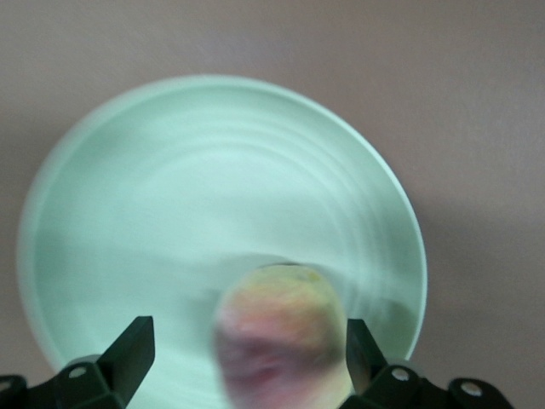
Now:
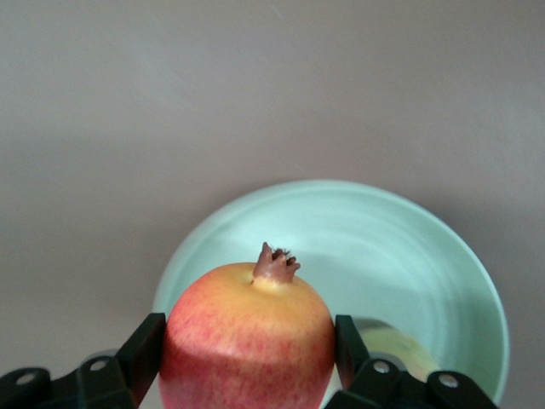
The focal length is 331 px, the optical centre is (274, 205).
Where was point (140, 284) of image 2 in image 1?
[7, 209]
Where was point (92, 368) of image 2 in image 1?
on the gripper
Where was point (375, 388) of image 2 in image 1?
on the gripper
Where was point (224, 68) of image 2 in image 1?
out of view
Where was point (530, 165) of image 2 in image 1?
[457, 74]
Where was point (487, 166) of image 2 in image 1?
[410, 73]
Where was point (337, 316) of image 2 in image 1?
on the gripper
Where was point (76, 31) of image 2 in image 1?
out of view
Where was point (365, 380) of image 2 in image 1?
on the gripper
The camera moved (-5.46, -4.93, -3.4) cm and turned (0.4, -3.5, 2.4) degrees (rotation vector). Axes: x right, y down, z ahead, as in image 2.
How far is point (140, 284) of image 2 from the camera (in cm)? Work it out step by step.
In image 1: (7, 209)
Lens distortion: small
Corrected for the turn = (7, 209) rotated by (-0.4, 3.5, -2.4) degrees = (39, 221)
Shift in x = 39 − 140 = -101 px
Pixels from centre = 39 − 274 = -235 px
Depth = (focal length × move right − pixels from centre × move ahead) ÷ shift = (331 × (-5.46) − (-235) × (-3.4)) ÷ (-101) = (-1807.26 − 799) ÷ (-101) = -2606.26 ÷ (-101) = 25.8 cm
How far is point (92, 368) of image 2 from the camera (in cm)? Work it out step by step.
In image 1: it moves with the camera, so can't triangulate
Estimated depth ≈ 10.6 cm
